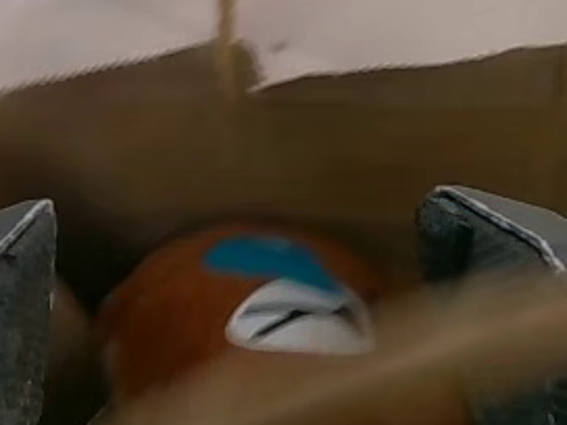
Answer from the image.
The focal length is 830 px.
Report the depth value at the spot at pixel (543, 136). Measure in m. A rough figure will do.
=> 0.22 metres.
Quick one: the spot at pixel (165, 238) nearer the lens than the spot at pixel (9, 405)? Yes or no?
=> No.
Guess how far the spot at pixel (534, 140) is from the lens. Measure in m. A rough figure will do.
=> 0.22 metres.
